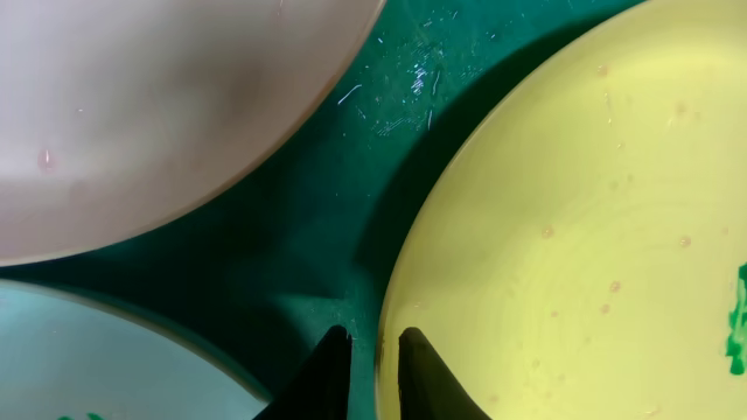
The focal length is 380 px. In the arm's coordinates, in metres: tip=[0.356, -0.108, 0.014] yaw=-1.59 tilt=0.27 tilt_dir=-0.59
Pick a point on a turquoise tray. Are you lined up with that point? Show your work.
Turquoise tray: pixel (327, 233)
Where the gripper would land: (363, 311)
Error right in the picture ≈ -0.009 m
Error up in the picture ≈ 0.024 m
Picture right, in the arm's axes = (cos(yaw), sin(yaw)) = (cos(-1.59), sin(-1.59)) = (-0.019, -1.000)
Picture up, in the arm's axes = (-sin(yaw), cos(yaw)) = (1.000, -0.019)
Move = error right × picture right + error up × picture up = -0.009 × (-0.019, -1.000) + 0.024 × (1.000, -0.019) = (0.024, 0.009) m
New position = tip + move = (0.356, -0.108) + (0.024, 0.009) = (0.380, -0.099) m
Distance to move = √(0.024² + 0.009²) = 0.026 m
Lined up (within 0.02 m)? 0.026 ≥ 0.02, so no
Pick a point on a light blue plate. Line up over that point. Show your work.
Light blue plate: pixel (93, 363)
Where the gripper would land: (363, 311)
Error right in the picture ≈ -0.072 m
Error up in the picture ≈ -0.008 m
Picture right, in the arm's axes = (cos(yaw), sin(yaw)) = (cos(-1.59), sin(-1.59)) = (-0.019, -1.000)
Picture up, in the arm's axes = (-sin(yaw), cos(yaw)) = (1.000, -0.019)
Move = error right × picture right + error up × picture up = -0.072 × (-0.019, -1.000) + (-0.008) × (1.000, -0.019) = (-0.007, 0.072) m
New position = tip + move = (0.356, -0.108) + (-0.007, 0.072) = (0.349, -0.036) m
Distance to move = √((-0.007)² + 0.072²) = 0.072 m
Lined up already (within 0.02 m)? 0.072 ≥ 0.02, so no
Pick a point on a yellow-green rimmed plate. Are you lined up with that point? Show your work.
Yellow-green rimmed plate: pixel (584, 233)
Where the gripper would land: (363, 311)
Error right in the picture ≈ 0.069 m
Error up in the picture ≈ 0.021 m
Picture right, in the arm's axes = (cos(yaw), sin(yaw)) = (cos(-1.59), sin(-1.59)) = (-0.019, -1.000)
Picture up, in the arm's axes = (-sin(yaw), cos(yaw)) = (1.000, -0.019)
Move = error right × picture right + error up × picture up = 0.069 × (-0.019, -1.000) + 0.021 × (1.000, -0.019) = (0.020, -0.069) m
New position = tip + move = (0.356, -0.108) + (0.020, -0.069) = (0.376, -0.177) m
Distance to move = √(0.020² + (-0.069)²) = 0.072 m
Lined up (within 0.02 m)? 0.072 ≥ 0.02, so no
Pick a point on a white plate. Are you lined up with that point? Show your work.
White plate: pixel (152, 106)
Where the gripper would land: (363, 311)
Error right in the picture ≈ -0.051 m
Error up in the picture ≈ 0.058 m
Picture right, in the arm's axes = (cos(yaw), sin(yaw)) = (cos(-1.59), sin(-1.59)) = (-0.019, -1.000)
Picture up, in the arm's axes = (-sin(yaw), cos(yaw)) = (1.000, -0.019)
Move = error right × picture right + error up × picture up = -0.051 × (-0.019, -1.000) + 0.058 × (1.000, -0.019) = (0.059, 0.050) m
New position = tip + move = (0.356, -0.108) + (0.059, 0.050) = (0.415, -0.058) m
Distance to move = √(0.059² + 0.050²) = 0.077 m
Lined up (within 0.02 m)? 0.077 ≥ 0.02, so no
